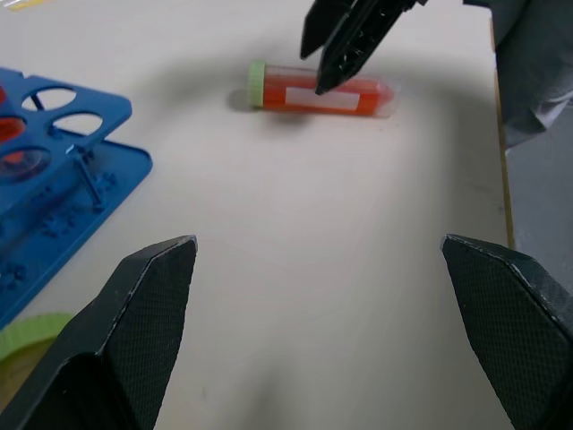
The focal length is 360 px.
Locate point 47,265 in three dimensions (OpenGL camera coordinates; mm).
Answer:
(-119, -25, -173)

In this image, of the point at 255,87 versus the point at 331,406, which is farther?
the point at 255,87

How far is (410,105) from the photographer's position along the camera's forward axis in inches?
11.60

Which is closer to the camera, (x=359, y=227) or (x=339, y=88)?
(x=359, y=227)

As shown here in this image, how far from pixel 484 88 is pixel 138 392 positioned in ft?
1.191

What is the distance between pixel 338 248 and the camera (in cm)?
19.2

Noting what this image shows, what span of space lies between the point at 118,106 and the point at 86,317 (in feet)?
0.565

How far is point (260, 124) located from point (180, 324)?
20.2 cm

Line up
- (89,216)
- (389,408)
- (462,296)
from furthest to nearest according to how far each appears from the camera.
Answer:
1. (89,216)
2. (389,408)
3. (462,296)

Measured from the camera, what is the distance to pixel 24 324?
130 mm

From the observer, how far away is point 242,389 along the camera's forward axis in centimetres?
14.2

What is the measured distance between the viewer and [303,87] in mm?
268

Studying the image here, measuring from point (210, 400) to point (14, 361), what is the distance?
7.2 centimetres

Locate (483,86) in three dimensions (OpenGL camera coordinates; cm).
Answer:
(17.9, 11.9, -32.4)

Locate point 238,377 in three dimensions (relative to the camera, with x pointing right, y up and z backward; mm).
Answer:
(-20, -66, -145)

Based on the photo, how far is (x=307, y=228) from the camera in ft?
0.658

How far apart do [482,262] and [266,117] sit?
21.8 centimetres

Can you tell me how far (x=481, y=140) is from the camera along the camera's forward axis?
269 mm

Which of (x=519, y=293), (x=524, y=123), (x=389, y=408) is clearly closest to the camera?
(x=519, y=293)

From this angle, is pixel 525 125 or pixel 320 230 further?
pixel 525 125

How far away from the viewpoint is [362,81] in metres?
0.273

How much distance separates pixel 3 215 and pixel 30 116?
0.074 metres

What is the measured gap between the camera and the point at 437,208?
218 mm
